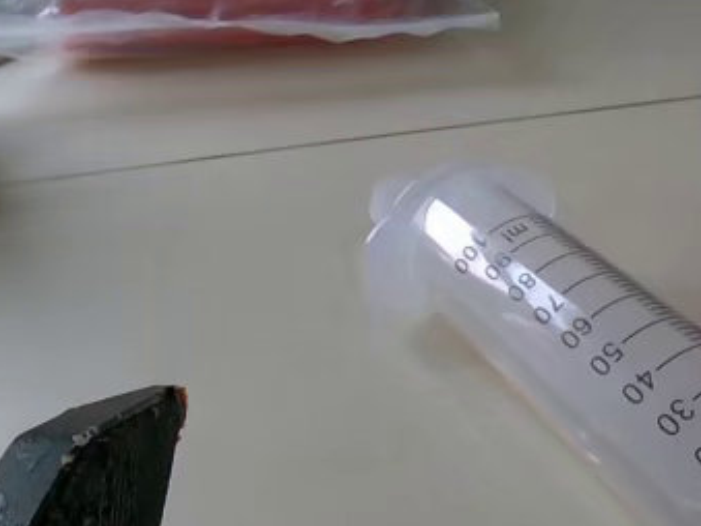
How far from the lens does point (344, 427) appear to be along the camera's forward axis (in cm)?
18.8

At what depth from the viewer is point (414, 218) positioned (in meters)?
0.223

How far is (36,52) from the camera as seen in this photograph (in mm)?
417

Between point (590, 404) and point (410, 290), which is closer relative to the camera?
point (590, 404)

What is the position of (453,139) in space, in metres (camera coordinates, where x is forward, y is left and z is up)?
(0.314, -0.039, 0.046)

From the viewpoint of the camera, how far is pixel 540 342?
175 mm

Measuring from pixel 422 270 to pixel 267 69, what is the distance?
0.206 meters

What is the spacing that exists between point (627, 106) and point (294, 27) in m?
0.150

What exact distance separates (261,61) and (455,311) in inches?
9.38

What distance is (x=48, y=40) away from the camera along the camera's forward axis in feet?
1.329

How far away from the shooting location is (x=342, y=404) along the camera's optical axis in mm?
195

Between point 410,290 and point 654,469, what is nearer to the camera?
point 654,469

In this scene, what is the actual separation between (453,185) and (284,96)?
0.533 ft

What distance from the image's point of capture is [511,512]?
0.532 feet

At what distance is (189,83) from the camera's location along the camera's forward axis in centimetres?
38.8

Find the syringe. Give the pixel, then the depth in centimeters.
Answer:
[594,357], 16.1 centimeters

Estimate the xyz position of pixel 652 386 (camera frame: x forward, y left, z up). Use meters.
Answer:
(0.149, -0.057, -0.023)
